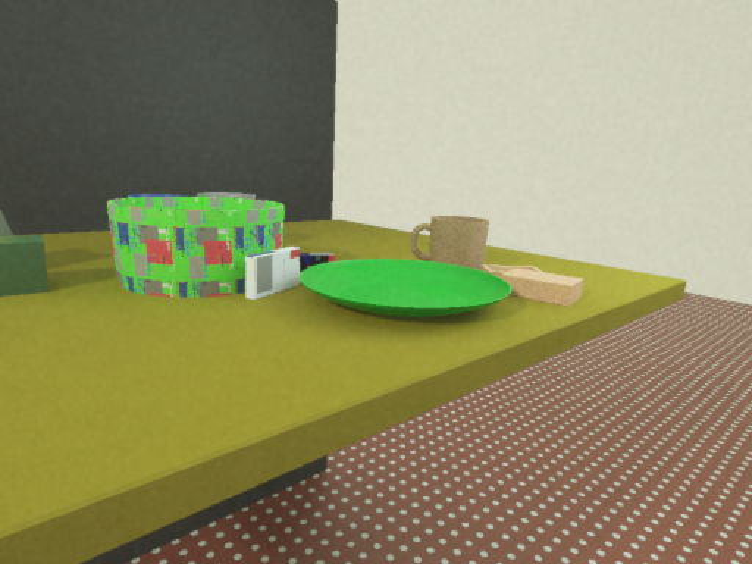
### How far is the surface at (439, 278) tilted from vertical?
About 67 degrees

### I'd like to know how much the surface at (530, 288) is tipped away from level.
About 89 degrees

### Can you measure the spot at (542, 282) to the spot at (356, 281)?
About 9 in

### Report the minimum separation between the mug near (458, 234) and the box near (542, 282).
About 3 in

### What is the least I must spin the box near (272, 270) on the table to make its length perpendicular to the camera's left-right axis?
About 26 degrees

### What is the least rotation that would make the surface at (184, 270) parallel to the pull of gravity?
About 5 degrees

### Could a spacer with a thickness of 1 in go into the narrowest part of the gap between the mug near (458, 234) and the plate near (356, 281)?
Yes

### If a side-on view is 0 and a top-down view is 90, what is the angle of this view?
About 13 degrees

